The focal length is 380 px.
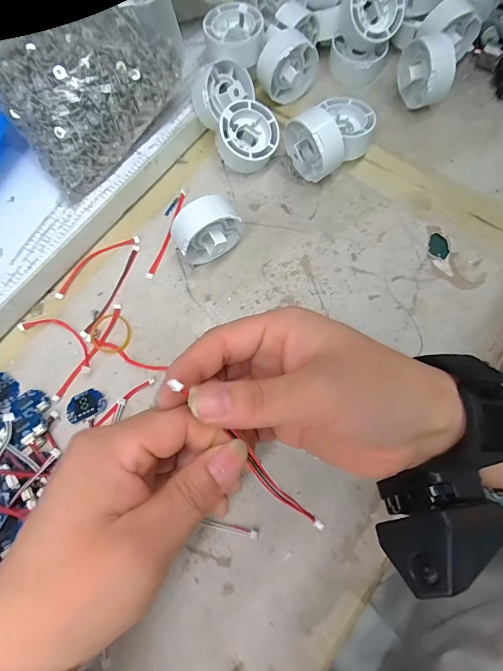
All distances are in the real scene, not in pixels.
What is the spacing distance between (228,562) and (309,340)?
0.594 ft

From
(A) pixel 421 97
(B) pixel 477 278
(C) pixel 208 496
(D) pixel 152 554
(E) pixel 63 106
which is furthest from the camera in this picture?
(A) pixel 421 97

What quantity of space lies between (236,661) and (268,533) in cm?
7.4

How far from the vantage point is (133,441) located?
136 mm

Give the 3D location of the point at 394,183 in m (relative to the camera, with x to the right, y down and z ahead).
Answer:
(0.130, -0.137, 0.341)

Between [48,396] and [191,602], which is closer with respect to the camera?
[191,602]

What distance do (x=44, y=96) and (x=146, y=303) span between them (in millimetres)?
167

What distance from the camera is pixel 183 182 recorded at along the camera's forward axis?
353 millimetres

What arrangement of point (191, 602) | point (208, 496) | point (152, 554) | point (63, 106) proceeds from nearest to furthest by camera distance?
1. point (152, 554)
2. point (208, 496)
3. point (191, 602)
4. point (63, 106)

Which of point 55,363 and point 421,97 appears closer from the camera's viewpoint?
point 55,363

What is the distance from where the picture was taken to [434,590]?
14.4 centimetres

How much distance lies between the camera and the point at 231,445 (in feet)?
0.501

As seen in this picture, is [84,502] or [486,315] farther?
[486,315]

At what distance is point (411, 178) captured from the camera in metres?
0.346

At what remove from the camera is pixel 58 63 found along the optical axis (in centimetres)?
27.2

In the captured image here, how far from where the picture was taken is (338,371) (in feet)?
0.468

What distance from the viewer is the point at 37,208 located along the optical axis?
12.54 inches

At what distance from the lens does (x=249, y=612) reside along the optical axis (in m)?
0.241

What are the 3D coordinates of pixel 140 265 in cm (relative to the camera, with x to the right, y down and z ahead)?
(-9.5, -6.0, 32.4)

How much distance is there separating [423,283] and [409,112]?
191 mm

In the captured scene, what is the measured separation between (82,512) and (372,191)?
330mm

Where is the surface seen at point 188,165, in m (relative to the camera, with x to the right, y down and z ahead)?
(-0.060, -0.163, 0.362)
